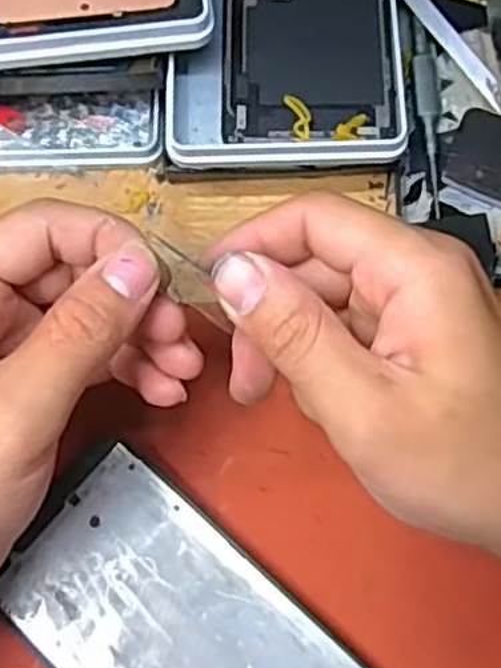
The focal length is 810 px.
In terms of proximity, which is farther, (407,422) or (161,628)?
(161,628)

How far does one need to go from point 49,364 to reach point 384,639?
0.550 ft

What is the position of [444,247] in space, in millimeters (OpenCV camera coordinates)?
(56, -25, 232)

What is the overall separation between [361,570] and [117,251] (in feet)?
0.517

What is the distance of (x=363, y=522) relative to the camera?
32.6 cm

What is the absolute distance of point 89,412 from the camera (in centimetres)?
33.2

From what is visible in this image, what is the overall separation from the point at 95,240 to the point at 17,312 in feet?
0.118

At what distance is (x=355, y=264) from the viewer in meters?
0.242

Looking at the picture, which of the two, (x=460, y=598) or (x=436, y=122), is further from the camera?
(x=436, y=122)

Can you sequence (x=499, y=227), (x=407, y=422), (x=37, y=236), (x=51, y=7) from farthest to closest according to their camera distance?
(x=499, y=227) > (x=51, y=7) > (x=37, y=236) > (x=407, y=422)

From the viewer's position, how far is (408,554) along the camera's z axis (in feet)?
1.053

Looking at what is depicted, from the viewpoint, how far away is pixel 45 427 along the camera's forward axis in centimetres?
23.2

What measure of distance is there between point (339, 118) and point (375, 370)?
5.84 inches

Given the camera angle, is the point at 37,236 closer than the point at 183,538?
Yes

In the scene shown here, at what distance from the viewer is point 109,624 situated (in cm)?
31.5

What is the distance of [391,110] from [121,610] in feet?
0.739

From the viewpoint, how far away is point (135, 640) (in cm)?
31.3

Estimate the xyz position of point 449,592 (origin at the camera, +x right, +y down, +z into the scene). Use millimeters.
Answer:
(75, 96, 315)

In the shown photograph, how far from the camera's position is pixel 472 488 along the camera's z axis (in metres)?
0.227

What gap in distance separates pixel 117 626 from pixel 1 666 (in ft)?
0.146

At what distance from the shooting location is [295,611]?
1.030ft

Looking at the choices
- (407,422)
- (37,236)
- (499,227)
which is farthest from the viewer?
(499,227)

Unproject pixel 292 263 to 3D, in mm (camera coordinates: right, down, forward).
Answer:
(14, -23, 259)
